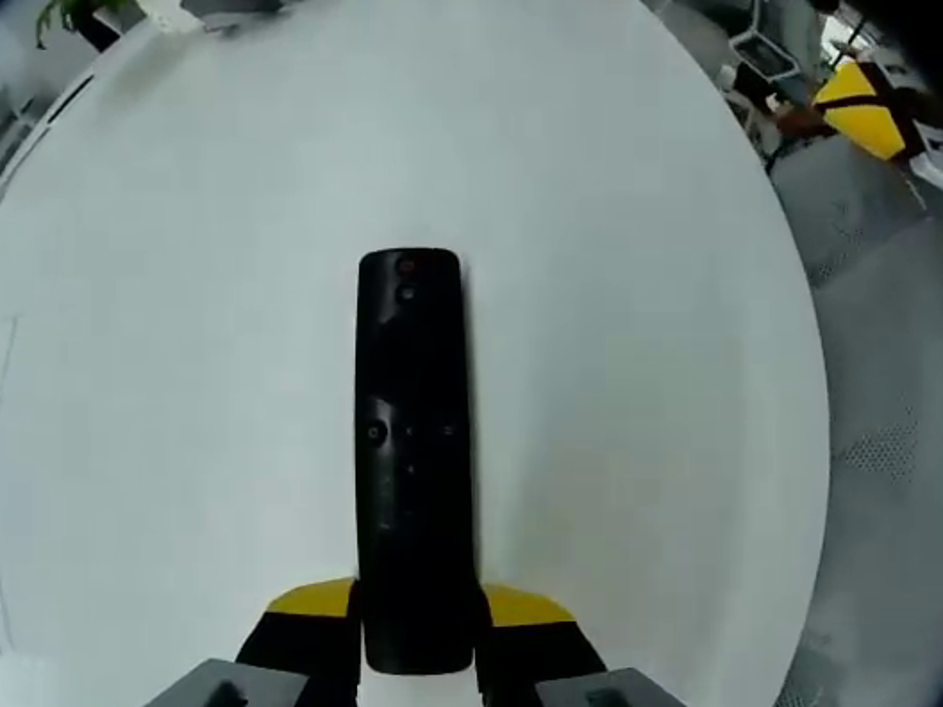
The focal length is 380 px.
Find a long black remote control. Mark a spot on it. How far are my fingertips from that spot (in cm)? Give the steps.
Where the fingertips would meet: at (418, 541), depth ≈ 12.4 cm
Long black remote control: at (418, 588), depth ≈ 10.5 cm
Ahead = object depth - fingertip depth = 10.5 - 12.4 = -1.9 cm
Right of the fingertips ≈ 0.1 cm
Down from the fingertips ≈ 0.8 cm
Total distance = √(ahead² + right² + down²) = √((-1.9)² + 0.1² + 0.8²) = 2.1 cm
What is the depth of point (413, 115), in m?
0.163
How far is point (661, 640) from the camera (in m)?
0.111
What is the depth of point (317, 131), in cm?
16.4
